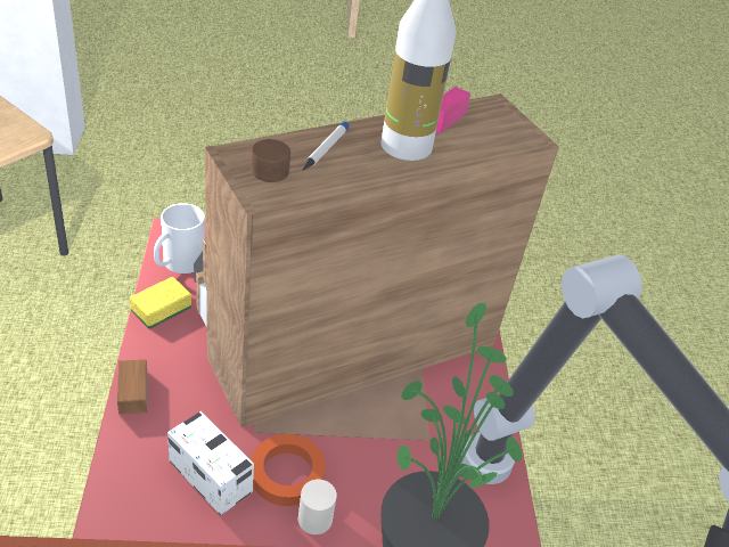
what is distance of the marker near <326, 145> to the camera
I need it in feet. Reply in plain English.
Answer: About 3.9 feet from the camera.
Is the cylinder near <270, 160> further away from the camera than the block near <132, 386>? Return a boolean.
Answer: False
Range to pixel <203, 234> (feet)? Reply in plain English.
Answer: I'd say 5.2 feet.
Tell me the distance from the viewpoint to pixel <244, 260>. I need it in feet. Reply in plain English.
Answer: Roughly 3.7 feet.
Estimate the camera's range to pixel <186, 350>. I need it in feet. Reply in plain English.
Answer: Estimated at 4.9 feet.
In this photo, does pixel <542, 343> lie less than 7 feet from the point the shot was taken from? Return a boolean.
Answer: True
